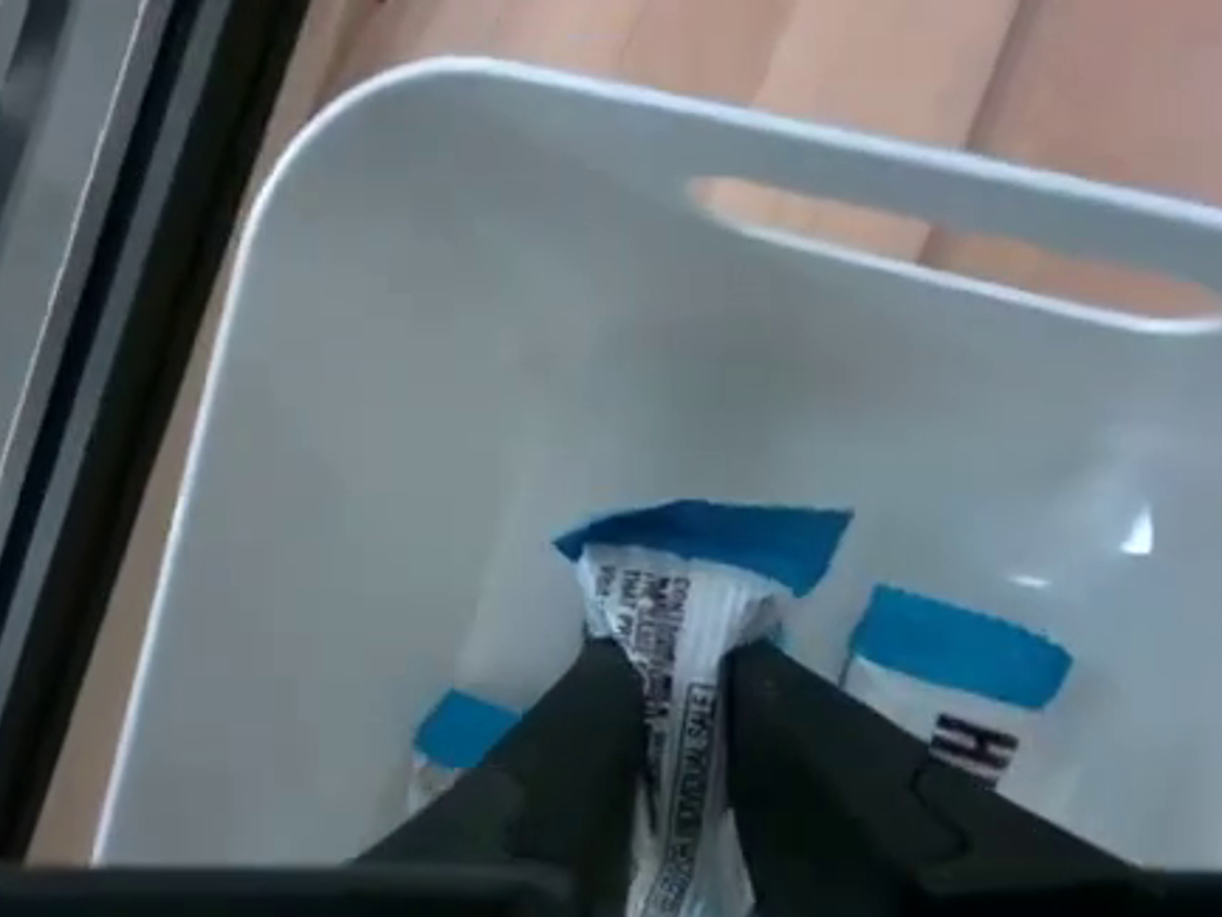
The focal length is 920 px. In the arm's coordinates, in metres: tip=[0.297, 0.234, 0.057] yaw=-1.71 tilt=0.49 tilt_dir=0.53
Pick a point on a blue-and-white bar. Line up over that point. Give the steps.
Blue-and-white bar: pixel (681, 610)
Going straight down, the gripper lands at: (682, 676)
Gap right in the picture ≈ 0.003 m
Gap up in the picture ≈ 0.008 m
Picture right, in the arm's axes = (cos(yaw), sin(yaw)) = (cos(-1.71), sin(-1.71)) = (-0.139, -0.990)
Picture up, in the arm's axes = (-sin(yaw), cos(yaw)) = (0.990, -0.139)
Move = gap right × picture right + gap up × picture up = 0.003 × (-0.139, -0.990) + 0.008 × (0.990, -0.139) = (0.008, -0.004) m
Target = tip + move = (0.297, 0.234) + (0.008, -0.004) = (0.305, 0.230) m
Distance to move = √(0.008² + (-0.004)²) = 0.009 m
Lined up already (within 0.02 m)? 0.009 < 0.02, so yes
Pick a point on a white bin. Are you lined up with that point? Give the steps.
White bin: pixel (393, 368)
Going straight down, the gripper lands at: (682, 676)
Gap right in the picture ≈ -0.041 m
Gap up in the picture ≈ 0.040 m
Picture right, in the arm's axes = (cos(yaw), sin(yaw)) = (cos(-1.71), sin(-1.71)) = (-0.139, -0.990)
Picture up, in the arm's axes = (-sin(yaw), cos(yaw)) = (0.990, -0.139)
Move = gap right × picture right + gap up × picture up = -0.041 × (-0.139, -0.990) + 0.040 × (0.990, -0.139) = (0.045, 0.035) m
Target = tip + move = (0.297, 0.234) + (0.045, 0.035) = (0.342, 0.269) m
Distance to move = √(0.045² + 0.035²) = 0.057 m
Lined up (within 0.02 m)? 0.057 ≥ 0.02, so no
